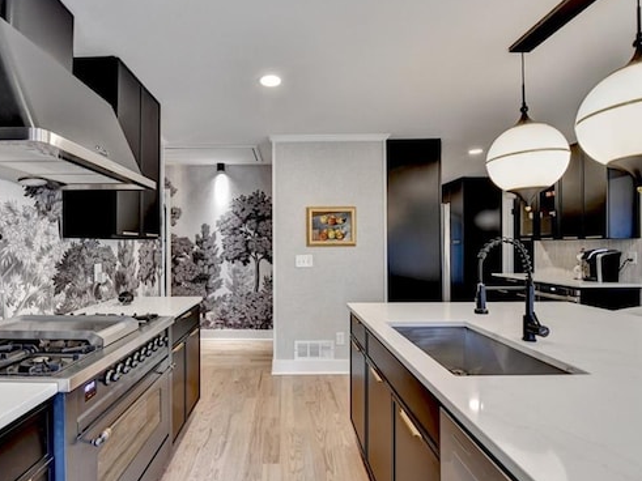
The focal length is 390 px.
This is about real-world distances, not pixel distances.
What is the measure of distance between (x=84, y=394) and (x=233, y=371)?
9.72ft

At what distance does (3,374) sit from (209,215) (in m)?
4.29

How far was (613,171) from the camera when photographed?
422 centimetres

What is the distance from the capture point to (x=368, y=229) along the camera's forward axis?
4207mm

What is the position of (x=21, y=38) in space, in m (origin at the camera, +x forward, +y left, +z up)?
(1.30, 1.06, 0.72)

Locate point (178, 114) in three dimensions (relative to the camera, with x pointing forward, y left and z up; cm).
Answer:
(330, 125, 110)

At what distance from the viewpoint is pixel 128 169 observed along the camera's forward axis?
1.88 metres

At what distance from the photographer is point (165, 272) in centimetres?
516

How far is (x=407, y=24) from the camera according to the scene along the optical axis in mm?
2039

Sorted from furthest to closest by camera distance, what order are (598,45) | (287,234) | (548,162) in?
1. (287,234)
2. (598,45)
3. (548,162)

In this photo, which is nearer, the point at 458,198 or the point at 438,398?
the point at 438,398

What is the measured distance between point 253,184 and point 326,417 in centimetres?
333

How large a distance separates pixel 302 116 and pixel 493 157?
73.6 inches

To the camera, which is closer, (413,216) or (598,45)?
(598,45)

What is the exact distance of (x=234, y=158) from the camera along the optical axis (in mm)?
5031

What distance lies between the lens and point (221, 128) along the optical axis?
12.4 feet

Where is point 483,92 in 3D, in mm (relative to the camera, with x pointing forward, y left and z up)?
(3033, -1217, 1127)

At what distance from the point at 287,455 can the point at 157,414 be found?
93 centimetres

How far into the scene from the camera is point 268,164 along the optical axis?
17.6 ft

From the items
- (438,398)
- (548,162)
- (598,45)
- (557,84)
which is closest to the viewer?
(438,398)

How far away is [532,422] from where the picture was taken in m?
0.90

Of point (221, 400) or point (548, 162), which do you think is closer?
point (548, 162)

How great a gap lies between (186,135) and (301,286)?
2006mm
